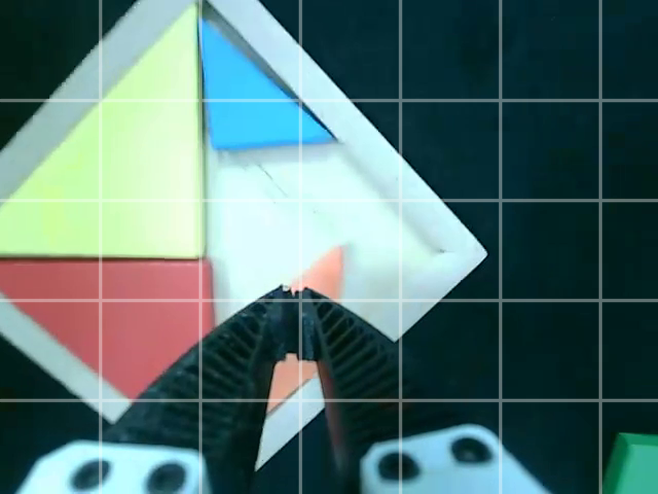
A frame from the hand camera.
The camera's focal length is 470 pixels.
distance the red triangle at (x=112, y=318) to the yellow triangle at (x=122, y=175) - 45mm
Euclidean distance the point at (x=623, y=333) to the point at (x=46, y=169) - 198mm
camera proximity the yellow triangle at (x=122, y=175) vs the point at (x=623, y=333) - The yellow triangle at (x=122, y=175)
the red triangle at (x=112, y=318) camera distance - 146mm
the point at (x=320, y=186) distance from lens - 148mm
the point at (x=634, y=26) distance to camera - 148mm
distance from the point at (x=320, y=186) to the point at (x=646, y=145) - 109mm
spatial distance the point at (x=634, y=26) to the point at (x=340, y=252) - 118mm
